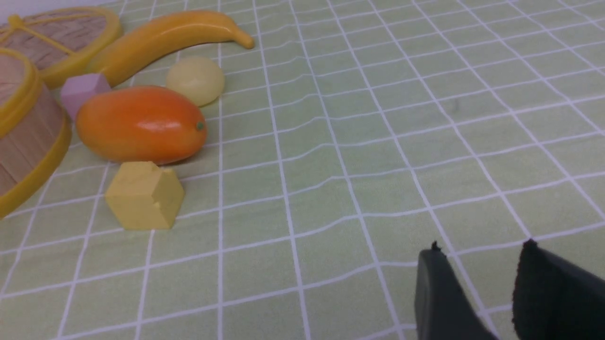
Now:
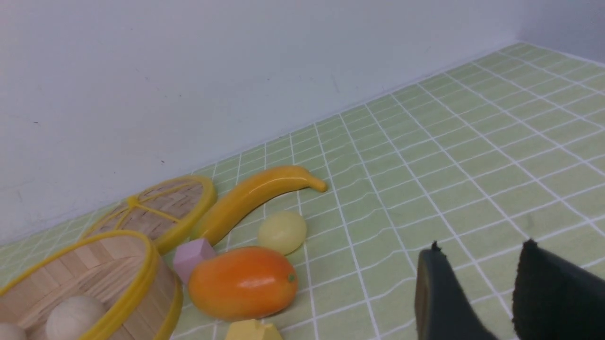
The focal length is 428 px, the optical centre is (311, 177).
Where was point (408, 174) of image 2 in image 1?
[344, 45]
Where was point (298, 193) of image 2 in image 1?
[219, 46]
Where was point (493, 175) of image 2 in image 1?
[429, 58]
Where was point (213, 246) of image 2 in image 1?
[113, 86]
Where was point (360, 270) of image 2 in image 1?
[277, 132]
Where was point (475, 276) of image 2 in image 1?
[392, 150]
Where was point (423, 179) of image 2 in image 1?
[359, 51]
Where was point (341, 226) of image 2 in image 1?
[264, 87]
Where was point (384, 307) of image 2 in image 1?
[296, 169]
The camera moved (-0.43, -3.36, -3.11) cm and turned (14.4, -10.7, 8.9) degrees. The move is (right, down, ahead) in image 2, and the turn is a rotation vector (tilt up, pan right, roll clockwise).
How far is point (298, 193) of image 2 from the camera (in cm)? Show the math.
Same point in image 1: (219, 46)
Lens distortion: small
Corrected for the turn = (219, 46) rotated by (-14.4, 10.7, -8.9) degrees = (293, 168)
Shift in y = 168 − 193 = -25 px
Pixels from centre = 168 − 177 = -9 px
Depth = (focal length × move down − pixels from centre × move ahead) / shift = (428 × (-3.36) − (-9) × (-3.11)) / (-25) = (-1438.08 − 27.99) / (-25) = -1466.07 / (-25) = 58.6 cm
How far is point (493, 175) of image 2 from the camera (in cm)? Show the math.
Same point in image 1: (429, 58)
Lens distortion: small
Corrected for the turn = (429, 58) rotated by (-14.4, 10.7, -8.9) degrees = (501, 141)
Shift in y = 141 − 175 = -34 px
Pixels from centre = 141 − 177 = -36 px
Depth = (focal length × move down − pixels from centre × move ahead) / shift = (428 × (-3.36) − (-36) × (-3.11)) / (-34) = (-1438.08 − 111.96) / (-34) = -1550.04 / (-34) = 45.6 cm
